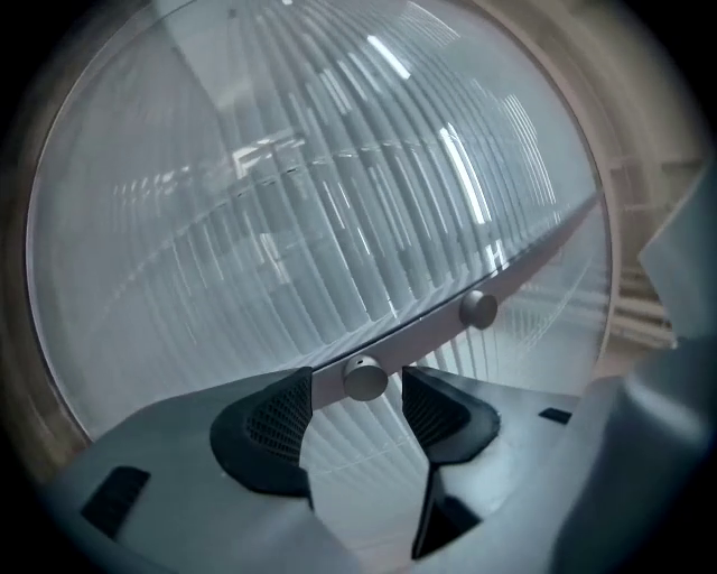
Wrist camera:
**Question:** Give the depth of point x=478, y=148 relative to the camera. (in inches)
**Answer:** about 5.5 inches

**Question:** I want to know how far point x=421, y=133 is from point x=259, y=332. (in inches)
**Answer:** about 9.0 inches

**Question:** Is point x=421, y=133 more than 4 inches from where the picture was taken? Reply YES or NO.
**Answer:** YES

**Question:** What's the length of the vector from point x=359, y=223 to point x=433, y=186? (in inches)
**Answer:** about 3.1 inches

